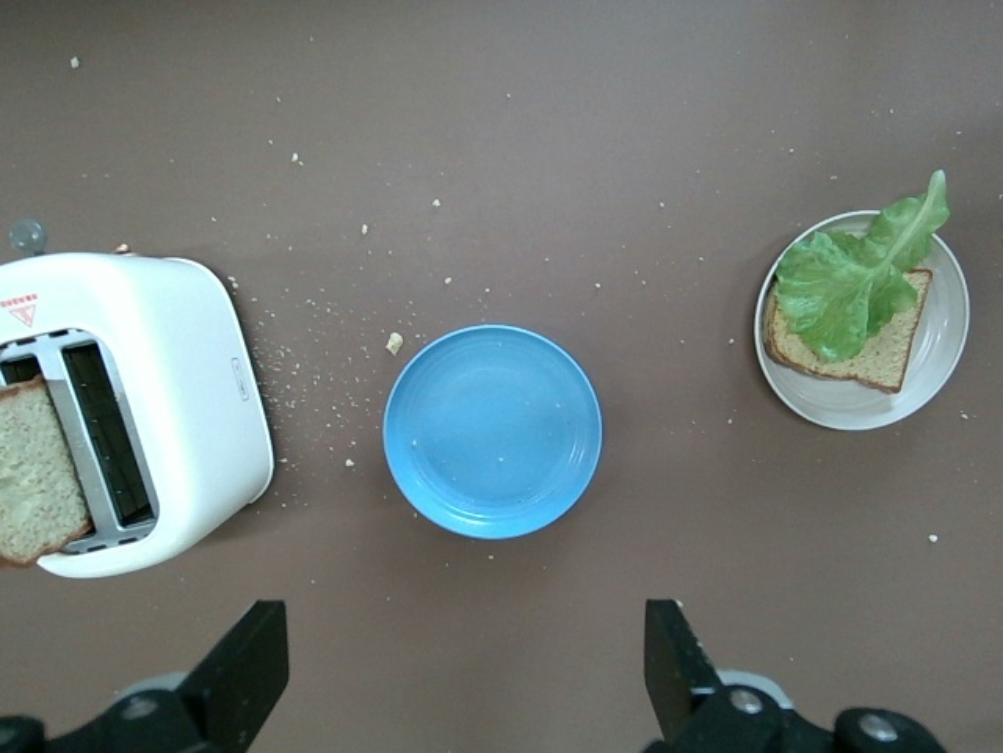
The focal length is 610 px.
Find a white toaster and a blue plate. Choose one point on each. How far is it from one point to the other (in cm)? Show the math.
White toaster: pixel (133, 341), depth ≈ 39.7 cm
Blue plate: pixel (492, 422), depth ≈ 56.7 cm
Gap in the image plane ≈ 24.1 cm
Depth gap = 56.7 − 39.7 = 17.0 cm
Total distance = √(gap in the image plane² + depth gap²) = √(24.1² + 17.0²) = 29.5 cm
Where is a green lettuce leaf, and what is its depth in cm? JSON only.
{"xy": [840, 283], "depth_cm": 51.8}
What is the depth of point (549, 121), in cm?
53.6
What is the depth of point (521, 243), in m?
0.551
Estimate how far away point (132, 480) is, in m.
0.420
